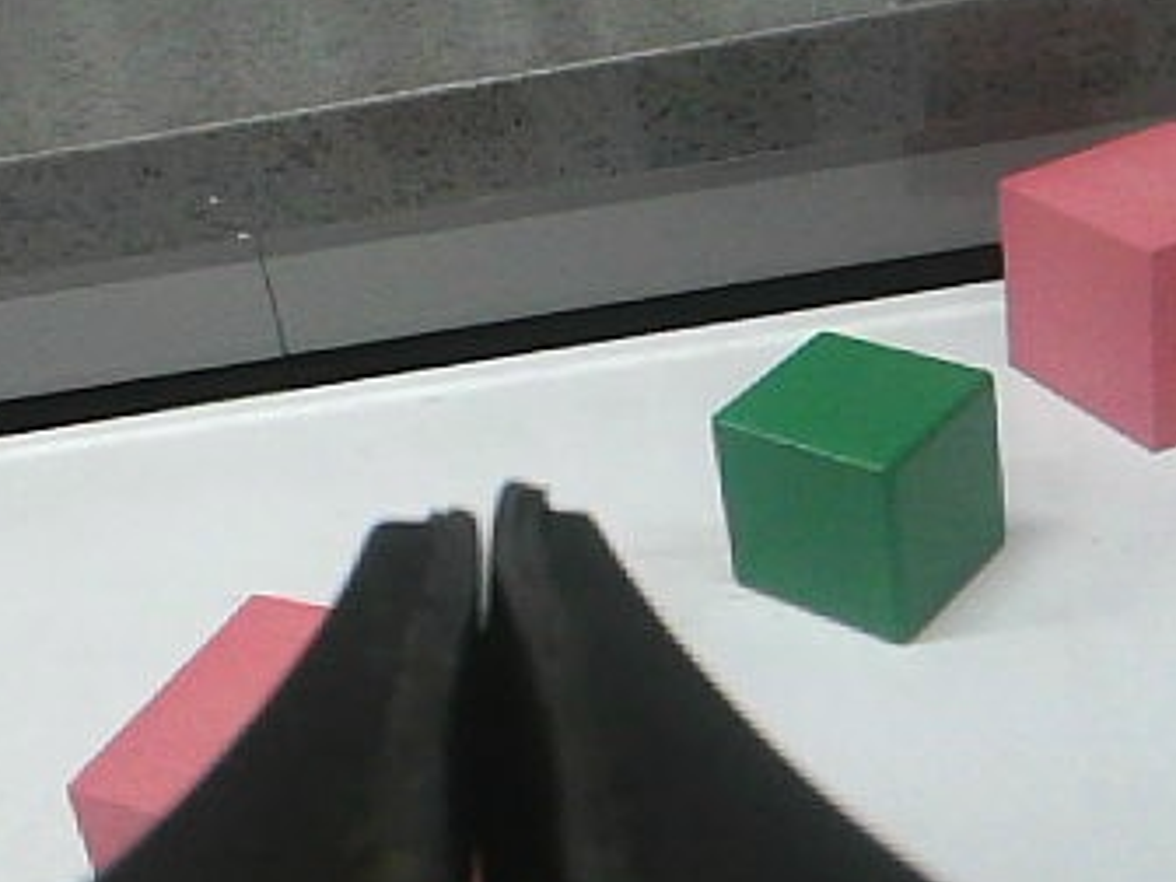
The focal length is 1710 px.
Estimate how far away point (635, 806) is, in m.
0.079
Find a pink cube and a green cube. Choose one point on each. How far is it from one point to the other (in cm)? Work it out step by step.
Pink cube: at (1170, 253), depth ~ 43.2 cm
Green cube: at (862, 481), depth ~ 38.8 cm
Gap in the image plane ~ 10.0 cm
Depth gap = 43.2 - 38.8 = 4.4 cm
Distance = sqrt(gap in the image plane**2 + depth gap**2) = sqrt(10.0**2 + 4.4**2) = 10.9 cm
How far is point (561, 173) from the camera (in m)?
0.540
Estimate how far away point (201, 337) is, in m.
0.577
